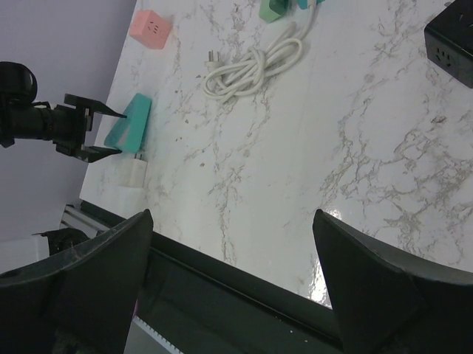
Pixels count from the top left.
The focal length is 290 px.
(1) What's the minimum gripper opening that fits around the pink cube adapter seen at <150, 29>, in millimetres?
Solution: approximately 79 mm
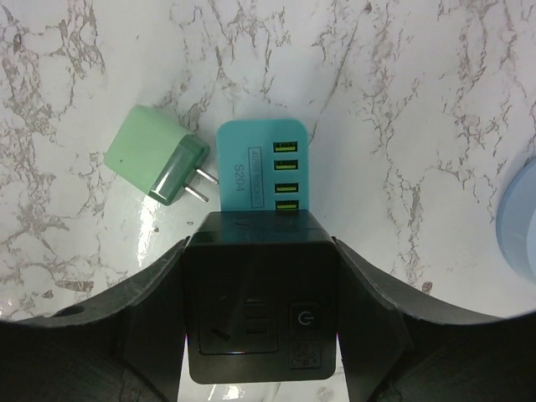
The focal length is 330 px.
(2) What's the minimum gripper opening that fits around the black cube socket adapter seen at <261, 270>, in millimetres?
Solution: approximately 56 mm
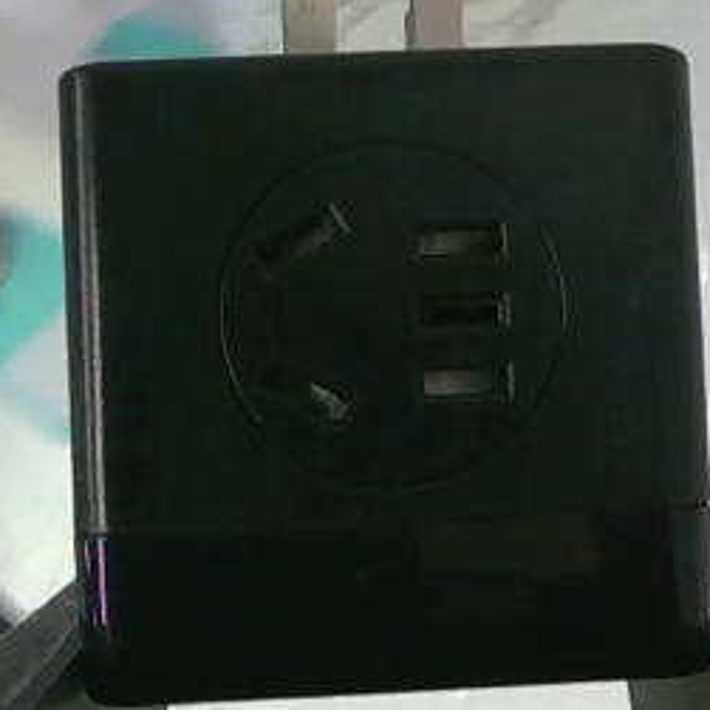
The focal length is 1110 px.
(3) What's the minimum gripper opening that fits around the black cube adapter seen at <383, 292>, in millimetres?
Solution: approximately 58 mm
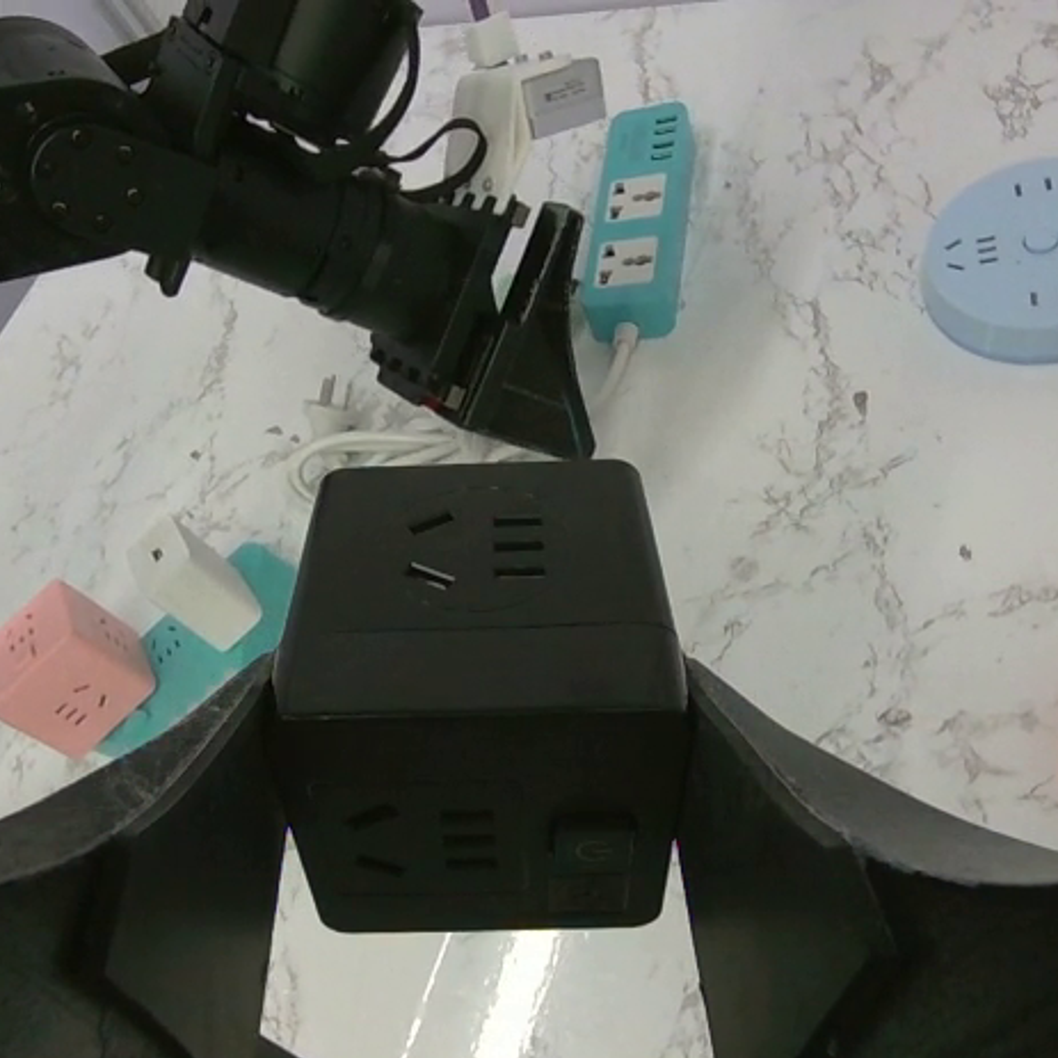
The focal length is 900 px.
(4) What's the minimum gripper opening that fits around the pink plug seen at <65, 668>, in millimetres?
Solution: approximately 75 mm
